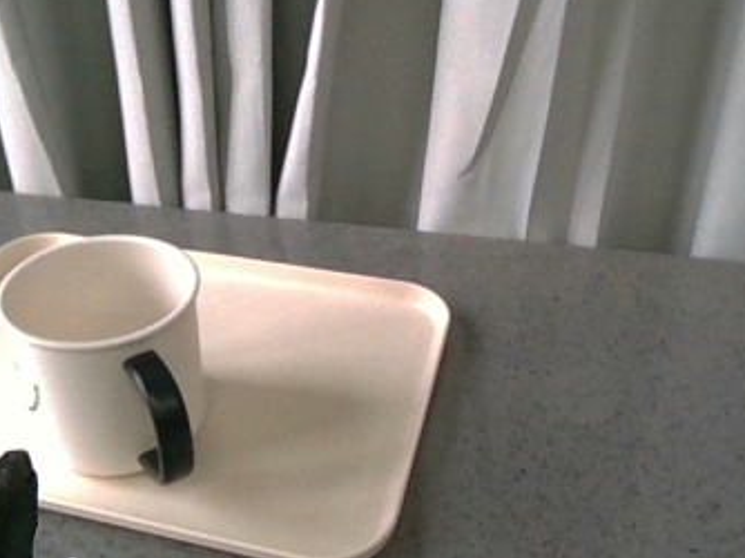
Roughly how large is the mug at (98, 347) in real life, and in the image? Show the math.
Actual size ≈ 12.0 cm
Opposite edges: (93, 238), (106, 477)
Size in pixels = √((106 − 93)² + (477 − 238)²) = 239 px
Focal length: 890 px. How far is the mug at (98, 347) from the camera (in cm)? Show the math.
Distance = focal length × actual size / size in pixels = 890 × 12.0 / 239 = 44.7 cm
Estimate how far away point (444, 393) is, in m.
0.489
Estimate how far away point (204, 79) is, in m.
0.607
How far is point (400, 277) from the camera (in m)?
0.590
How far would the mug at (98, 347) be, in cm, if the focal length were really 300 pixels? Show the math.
Distance = focal length × actual size / size in pixels = 300 × 12.0 / 239 = 15.1 cm
